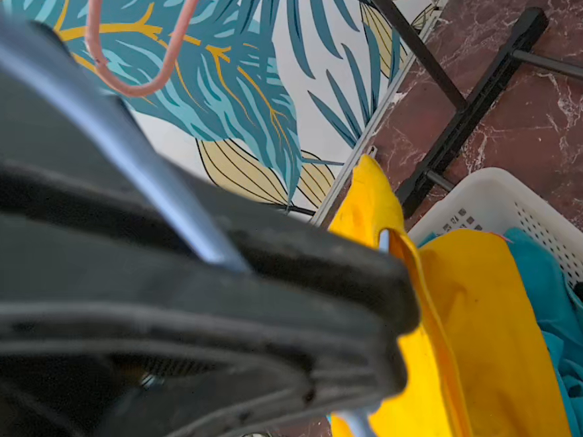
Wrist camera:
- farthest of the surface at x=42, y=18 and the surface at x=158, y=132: the surface at x=158, y=132
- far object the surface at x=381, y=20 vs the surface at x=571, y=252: the surface at x=381, y=20
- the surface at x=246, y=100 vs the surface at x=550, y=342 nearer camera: the surface at x=550, y=342
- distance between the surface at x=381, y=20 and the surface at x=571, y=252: 583 millimeters
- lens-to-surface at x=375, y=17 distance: 771 millimeters
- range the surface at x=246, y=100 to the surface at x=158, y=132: 133 millimeters
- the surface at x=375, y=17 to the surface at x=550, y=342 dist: 628 millimeters
